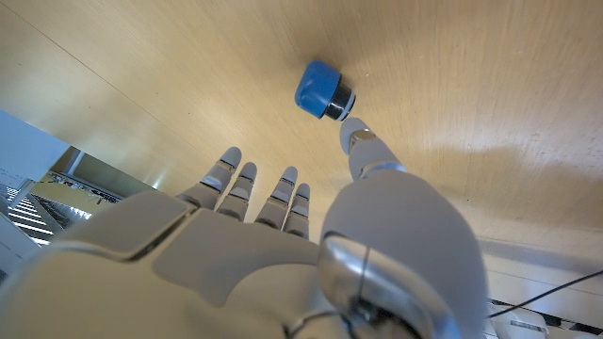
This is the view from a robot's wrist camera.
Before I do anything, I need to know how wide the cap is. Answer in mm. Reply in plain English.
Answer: The estimated width of the cap is 53 mm.
